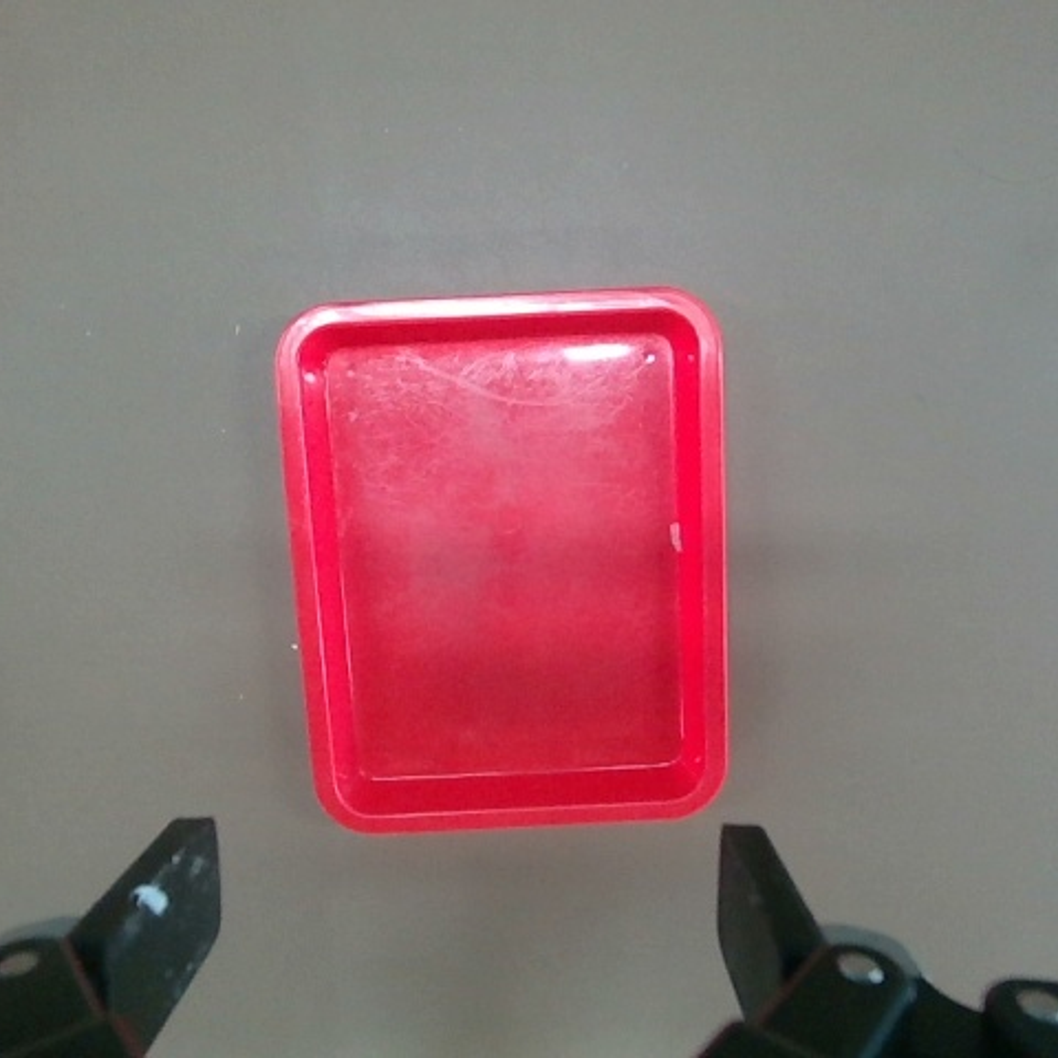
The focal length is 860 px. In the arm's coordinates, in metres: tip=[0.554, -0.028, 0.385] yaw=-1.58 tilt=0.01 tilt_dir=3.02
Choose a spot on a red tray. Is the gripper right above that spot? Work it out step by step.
Red tray: pixel (503, 556)
Going straight down, the gripper lands at: (512, 549)
Error right in the image ~ -0.006 m
Error up in the image ~ -0.004 m
Image right, in the arm's axes = (cos(yaw), sin(yaw)) = (cos(-1.58), sin(-1.58)) = (-0.009, -1.000)
Image up, in the arm's axes = (-sin(yaw), cos(yaw)) = (1.000, -0.009)
Move = error right * image right + error up * image up = -0.006 * (-0.009, -1.000) + (-0.004) * (1.000, -0.009) = (-0.004, 0.006) m
New position = tip + move = (0.554, -0.028) + (-0.004, 0.006) = (0.550, -0.022) m
Distance to move = sqrt((-0.004)**2 + 0.006**2) = 0.007 m
Lined up (within 0.02 m)? 0.007 < 0.02, so yes
